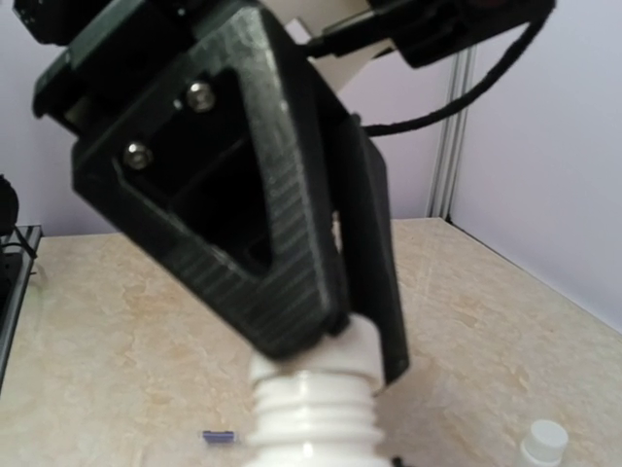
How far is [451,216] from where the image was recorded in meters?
0.98

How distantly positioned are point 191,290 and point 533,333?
57.1 cm

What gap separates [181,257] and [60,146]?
2.324 ft

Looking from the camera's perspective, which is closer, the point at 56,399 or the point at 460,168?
the point at 56,399

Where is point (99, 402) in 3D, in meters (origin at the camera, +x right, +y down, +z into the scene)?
(-0.177, 0.145, 0.395)

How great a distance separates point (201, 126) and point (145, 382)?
0.37m

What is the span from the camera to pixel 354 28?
0.14 metres

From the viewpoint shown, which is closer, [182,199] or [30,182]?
[182,199]

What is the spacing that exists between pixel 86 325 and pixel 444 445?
14.74 inches

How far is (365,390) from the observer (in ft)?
0.27

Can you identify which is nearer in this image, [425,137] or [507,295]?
[507,295]

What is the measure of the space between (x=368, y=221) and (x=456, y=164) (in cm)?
88.1

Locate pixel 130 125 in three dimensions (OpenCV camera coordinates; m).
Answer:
(-0.041, -0.025, 0.112)

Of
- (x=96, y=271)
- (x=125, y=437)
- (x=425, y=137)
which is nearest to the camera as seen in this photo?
(x=125, y=437)

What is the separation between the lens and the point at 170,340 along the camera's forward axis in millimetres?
492

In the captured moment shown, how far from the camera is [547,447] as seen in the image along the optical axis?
0.32m

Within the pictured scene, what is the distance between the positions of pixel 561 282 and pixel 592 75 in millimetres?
313

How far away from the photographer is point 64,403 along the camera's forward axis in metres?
0.39

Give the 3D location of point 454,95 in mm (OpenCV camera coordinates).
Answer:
(279, -259, 895)

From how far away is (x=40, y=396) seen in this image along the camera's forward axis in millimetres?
389

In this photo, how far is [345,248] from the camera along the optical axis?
0.395ft

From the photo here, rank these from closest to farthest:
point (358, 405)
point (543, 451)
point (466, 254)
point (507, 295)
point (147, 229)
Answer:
1. point (358, 405)
2. point (147, 229)
3. point (543, 451)
4. point (507, 295)
5. point (466, 254)

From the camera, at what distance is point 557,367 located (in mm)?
501
